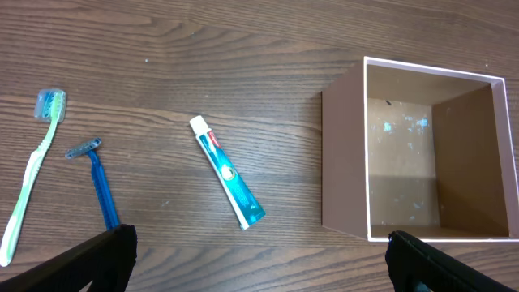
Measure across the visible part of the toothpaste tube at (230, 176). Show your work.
Actual size ≈ 14.2 cm
Edges: (200, 116), (254, 222)
Size in the image = sqrt((254 - 200)^2 + (222 - 116)^2) = 119 px
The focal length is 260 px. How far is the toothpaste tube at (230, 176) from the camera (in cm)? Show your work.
Distance = focal length * actual size / size in the image = 260 * 14.2 / 119 = 31.0 cm
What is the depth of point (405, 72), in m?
0.293
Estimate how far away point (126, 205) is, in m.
0.296
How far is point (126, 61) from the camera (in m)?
0.321
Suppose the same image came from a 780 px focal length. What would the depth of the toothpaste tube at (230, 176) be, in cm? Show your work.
Distance = focal length * actual size / size in the image = 780 * 14.2 / 119 = 93.1 cm
